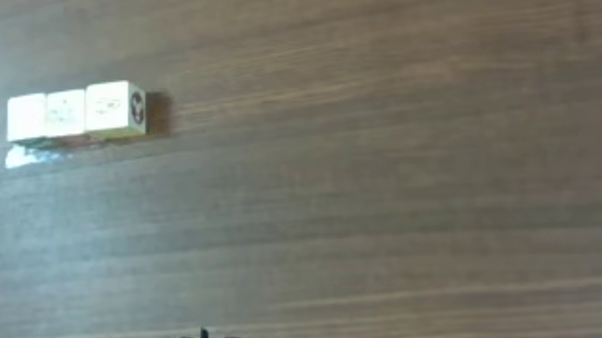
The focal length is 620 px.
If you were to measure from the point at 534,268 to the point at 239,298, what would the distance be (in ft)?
0.544

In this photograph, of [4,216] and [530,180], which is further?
[4,216]

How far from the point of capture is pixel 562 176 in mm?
361

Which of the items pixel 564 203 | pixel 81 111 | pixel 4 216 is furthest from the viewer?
pixel 4 216

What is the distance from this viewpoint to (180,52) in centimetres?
41.1

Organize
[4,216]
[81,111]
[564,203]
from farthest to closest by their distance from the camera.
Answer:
[4,216] > [81,111] > [564,203]

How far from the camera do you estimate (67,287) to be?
1.322ft

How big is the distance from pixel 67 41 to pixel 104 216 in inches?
5.23

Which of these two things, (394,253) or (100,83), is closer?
(394,253)

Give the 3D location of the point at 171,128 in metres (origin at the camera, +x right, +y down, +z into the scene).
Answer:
(-0.087, -0.027, 0.405)

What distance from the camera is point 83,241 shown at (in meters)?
0.405

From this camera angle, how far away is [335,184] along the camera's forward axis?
38.2cm

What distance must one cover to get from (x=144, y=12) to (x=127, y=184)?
122 millimetres

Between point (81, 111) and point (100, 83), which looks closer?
point (81, 111)

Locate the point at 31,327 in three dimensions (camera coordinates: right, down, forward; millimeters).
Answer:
(-183, 108, 403)

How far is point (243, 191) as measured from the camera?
391 millimetres

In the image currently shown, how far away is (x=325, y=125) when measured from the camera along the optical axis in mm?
387

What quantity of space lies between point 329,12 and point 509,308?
202 millimetres

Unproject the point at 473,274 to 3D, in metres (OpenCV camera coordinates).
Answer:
(0.093, 0.058, 0.362)

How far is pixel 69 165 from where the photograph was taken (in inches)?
16.32

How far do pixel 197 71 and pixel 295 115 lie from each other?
7.4 centimetres

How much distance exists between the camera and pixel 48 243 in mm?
409

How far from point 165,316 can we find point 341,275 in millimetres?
114
